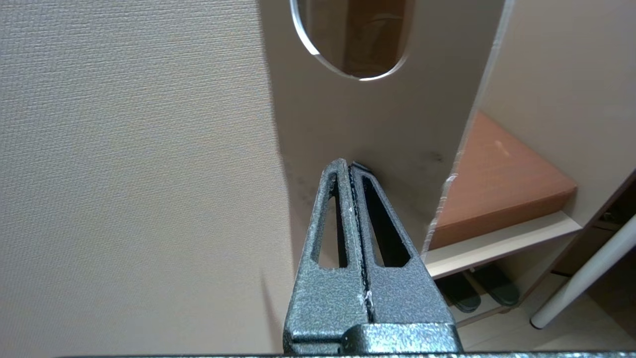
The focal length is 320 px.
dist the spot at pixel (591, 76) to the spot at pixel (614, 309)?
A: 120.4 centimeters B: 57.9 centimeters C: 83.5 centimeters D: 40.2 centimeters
C
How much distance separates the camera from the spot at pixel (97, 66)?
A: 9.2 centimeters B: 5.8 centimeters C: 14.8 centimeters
C
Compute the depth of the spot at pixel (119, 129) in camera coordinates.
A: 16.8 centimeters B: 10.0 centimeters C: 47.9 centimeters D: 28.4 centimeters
A
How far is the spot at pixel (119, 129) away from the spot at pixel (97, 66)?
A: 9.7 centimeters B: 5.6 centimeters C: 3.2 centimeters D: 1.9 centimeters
C
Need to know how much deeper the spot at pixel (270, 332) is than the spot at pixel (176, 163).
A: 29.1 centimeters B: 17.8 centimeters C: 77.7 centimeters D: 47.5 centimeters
B
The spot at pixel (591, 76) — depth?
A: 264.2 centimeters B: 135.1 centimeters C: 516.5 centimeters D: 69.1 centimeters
D
